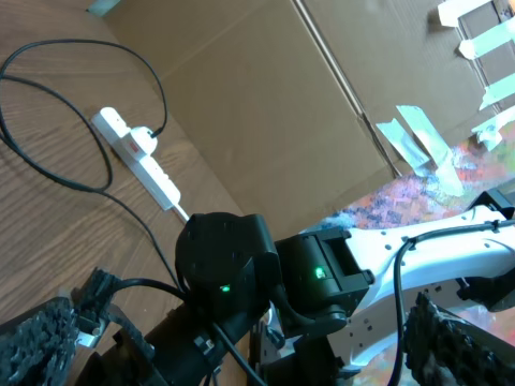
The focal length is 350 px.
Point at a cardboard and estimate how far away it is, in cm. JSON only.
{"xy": [262, 97], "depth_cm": 94.6}
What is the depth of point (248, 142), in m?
0.99
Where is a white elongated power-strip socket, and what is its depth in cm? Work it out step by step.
Pixel: (131, 140)
Edges: (105, 107), (179, 198)
Apparent size = √((179 − 105)² + (198 − 107)²) = 117 px
Physical size ≈ 20.2 cm
Distance = focal length × physical size / apparent size = 350 × 20.2 / 117 = 60.4 cm
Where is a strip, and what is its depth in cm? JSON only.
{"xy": [474, 47], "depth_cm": 87.6}
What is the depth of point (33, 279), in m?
0.33
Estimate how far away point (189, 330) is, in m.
0.27
